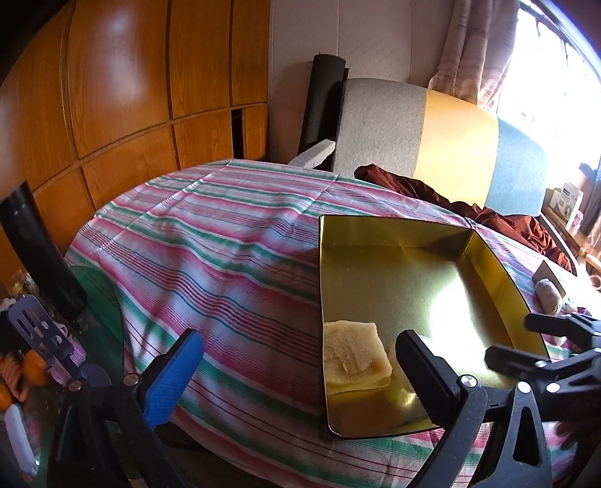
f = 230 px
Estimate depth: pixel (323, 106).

0.937 m

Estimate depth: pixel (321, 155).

0.807 m

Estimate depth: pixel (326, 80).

0.866 m

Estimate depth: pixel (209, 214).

0.415 m

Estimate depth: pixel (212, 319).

0.237 m

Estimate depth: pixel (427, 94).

0.689 m

